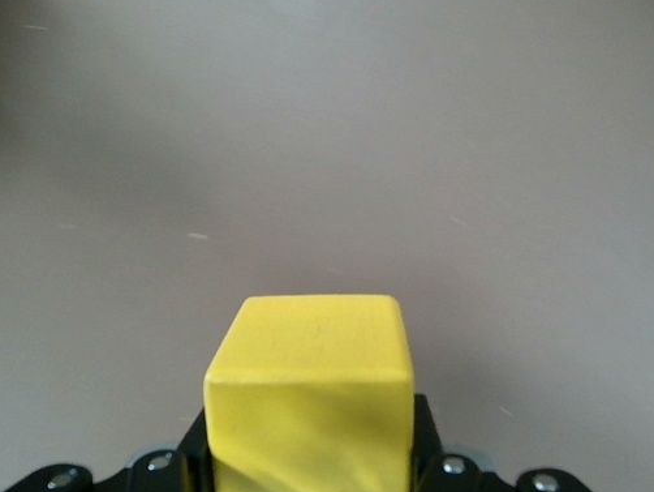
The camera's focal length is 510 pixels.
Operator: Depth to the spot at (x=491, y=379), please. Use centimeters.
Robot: 37.4cm or so.
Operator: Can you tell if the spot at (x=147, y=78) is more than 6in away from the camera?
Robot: Yes
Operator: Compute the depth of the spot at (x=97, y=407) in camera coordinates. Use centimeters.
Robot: Roughly 41.5cm.
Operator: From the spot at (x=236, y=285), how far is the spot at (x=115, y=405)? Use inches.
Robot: Somewhere around 5.6in.
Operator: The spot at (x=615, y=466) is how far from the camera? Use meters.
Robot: Estimated at 0.374m.
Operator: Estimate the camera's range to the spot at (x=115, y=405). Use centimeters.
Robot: Maybe 41.3cm.
